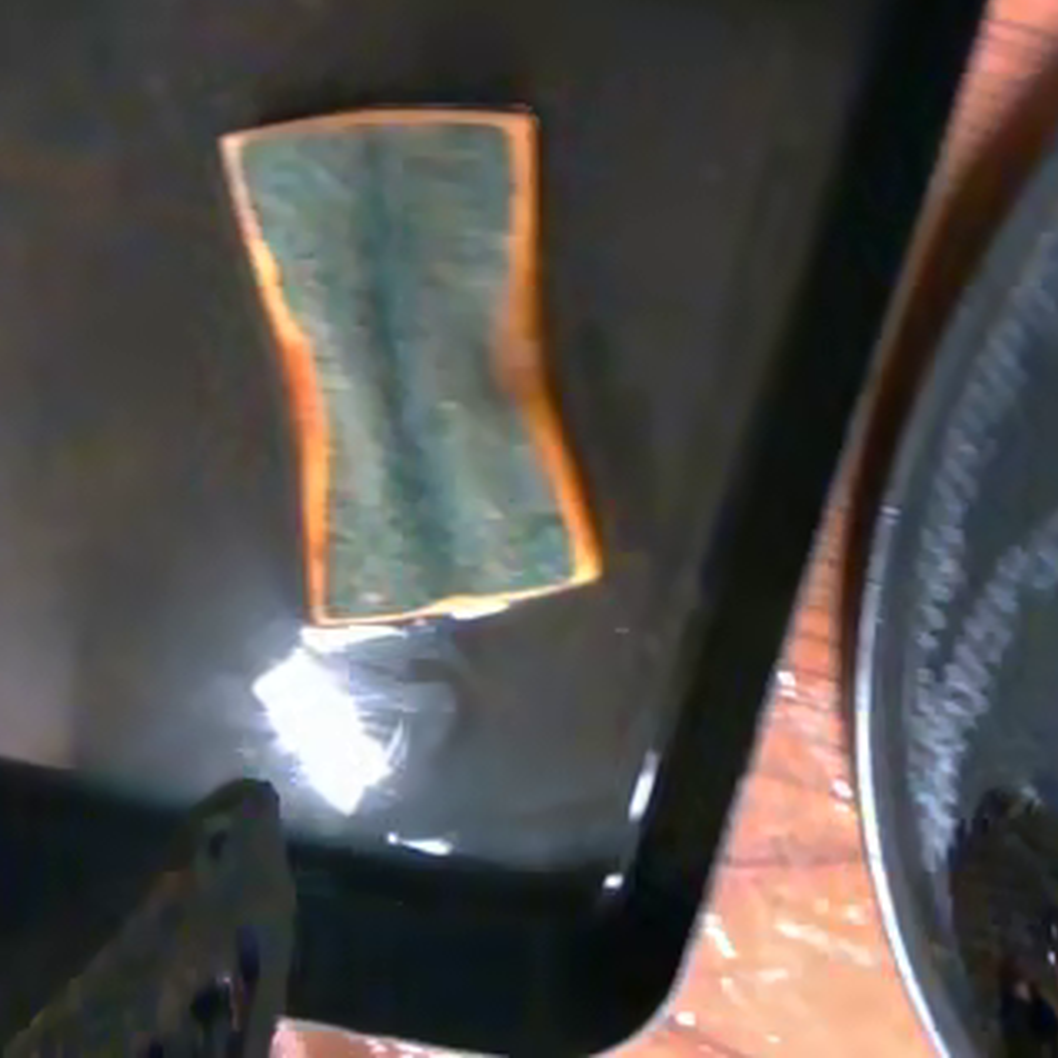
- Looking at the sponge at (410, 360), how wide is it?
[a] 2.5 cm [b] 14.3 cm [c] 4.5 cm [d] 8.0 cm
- [c]
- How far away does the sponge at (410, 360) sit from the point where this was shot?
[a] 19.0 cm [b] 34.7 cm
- [a]
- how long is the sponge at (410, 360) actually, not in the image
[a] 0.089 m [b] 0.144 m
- [a]
